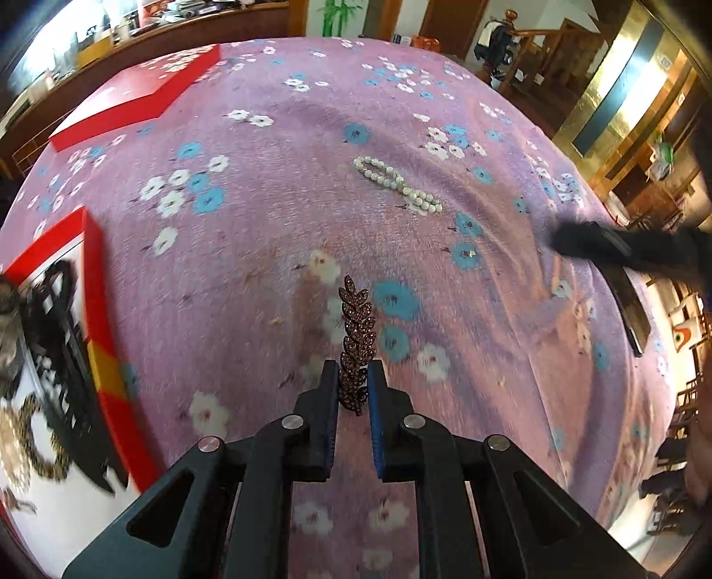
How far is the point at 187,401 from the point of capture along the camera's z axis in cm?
11.2

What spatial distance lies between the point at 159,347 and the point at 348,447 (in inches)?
4.43

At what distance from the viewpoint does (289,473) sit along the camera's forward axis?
0.063 meters

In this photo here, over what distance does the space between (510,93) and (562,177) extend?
2.703 metres

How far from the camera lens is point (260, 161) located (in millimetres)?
186

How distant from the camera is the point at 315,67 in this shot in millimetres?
294

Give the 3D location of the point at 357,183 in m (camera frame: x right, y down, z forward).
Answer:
(0.002, -0.084, 0.188)

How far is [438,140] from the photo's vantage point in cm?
23.8

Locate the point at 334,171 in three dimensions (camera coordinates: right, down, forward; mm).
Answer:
(-15, -96, 191)

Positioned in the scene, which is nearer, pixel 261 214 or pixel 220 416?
pixel 220 416

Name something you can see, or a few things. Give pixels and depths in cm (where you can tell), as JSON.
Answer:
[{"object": "white bead bracelet", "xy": [396, 184]}, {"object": "red jewelry box", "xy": [104, 338]}, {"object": "red box lid", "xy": [134, 98]}, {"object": "brown rhinestone leaf-shaped hair clip", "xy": [356, 330], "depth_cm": 13.6}]

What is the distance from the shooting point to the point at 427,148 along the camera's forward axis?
0.743 feet

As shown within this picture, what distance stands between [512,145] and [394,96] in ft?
0.543

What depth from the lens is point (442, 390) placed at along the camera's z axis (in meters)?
0.135

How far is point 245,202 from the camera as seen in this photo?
0.548 ft

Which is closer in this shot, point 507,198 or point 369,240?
point 369,240

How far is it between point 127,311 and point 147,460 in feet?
0.287

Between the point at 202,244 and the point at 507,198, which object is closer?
the point at 202,244
